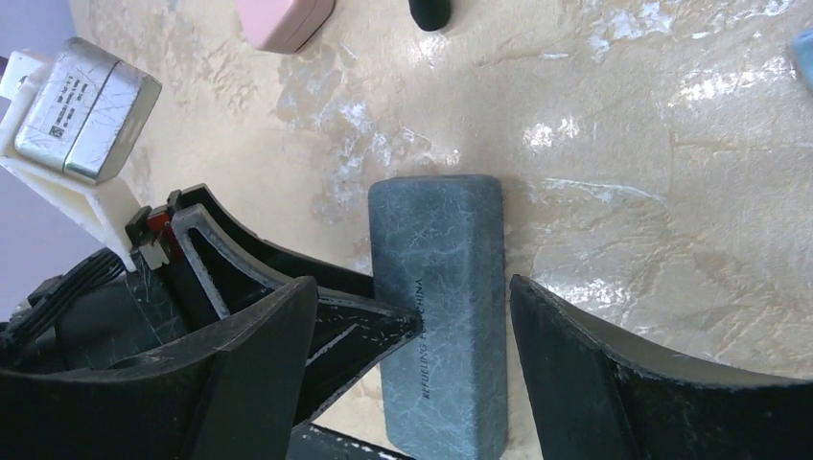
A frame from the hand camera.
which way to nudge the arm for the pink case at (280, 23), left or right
left
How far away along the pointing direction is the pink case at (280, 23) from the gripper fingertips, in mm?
188 millimeters
